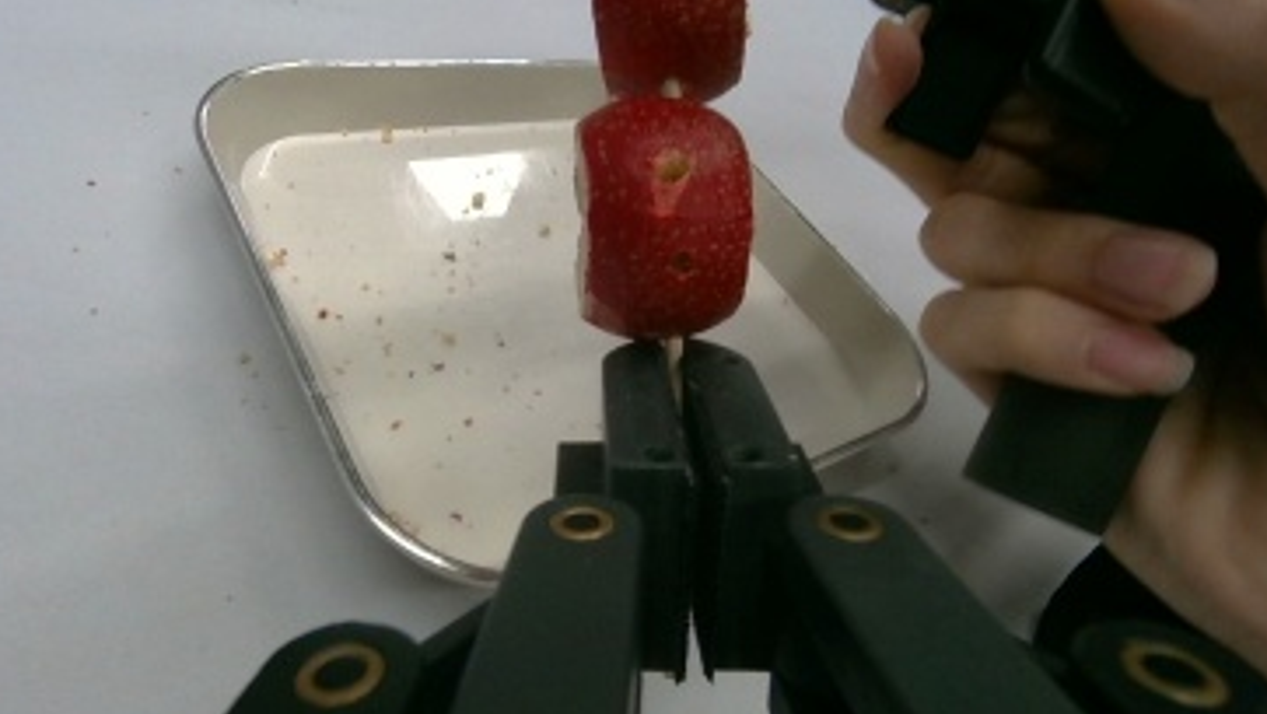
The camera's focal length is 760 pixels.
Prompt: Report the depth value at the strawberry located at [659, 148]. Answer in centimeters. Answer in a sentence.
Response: The camera sees the strawberry located at [659, 148] at a depth of 8.3cm.

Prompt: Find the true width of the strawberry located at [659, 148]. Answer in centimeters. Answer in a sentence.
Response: In reality, the strawberry located at [659, 148] is 1.9cm wide.

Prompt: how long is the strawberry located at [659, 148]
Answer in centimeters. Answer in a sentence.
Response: The physical length of the strawberry located at [659, 148] comes to roughly 2.8cm.

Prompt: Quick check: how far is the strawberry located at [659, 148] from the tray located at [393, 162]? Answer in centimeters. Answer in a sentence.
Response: The distance of the strawberry located at [659, 148] from the tray located at [393, 162] is about 14.0cm.

